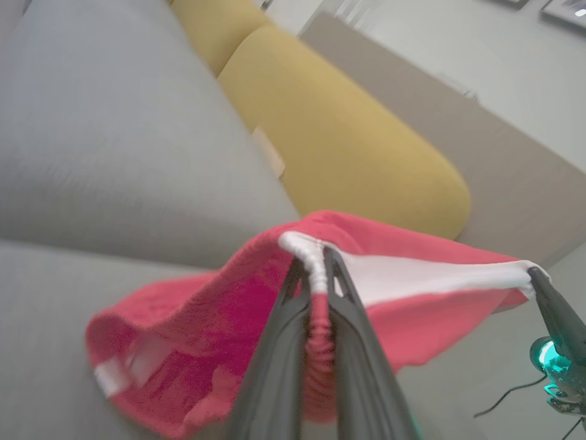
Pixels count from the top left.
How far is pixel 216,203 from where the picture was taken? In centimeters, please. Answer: Approx. 49.9 cm.
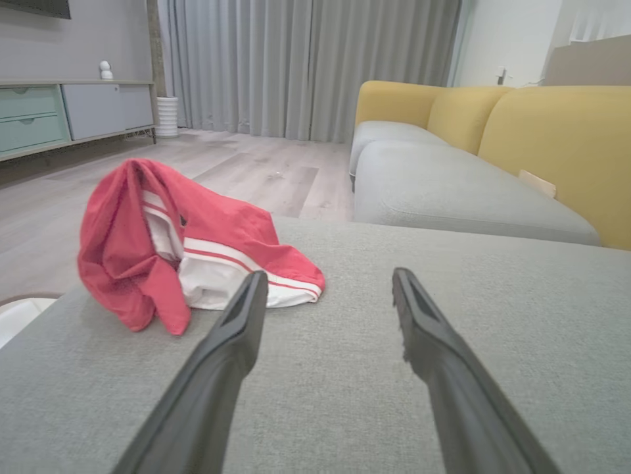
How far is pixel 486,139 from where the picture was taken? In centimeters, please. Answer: Approx. 159.4 cm.
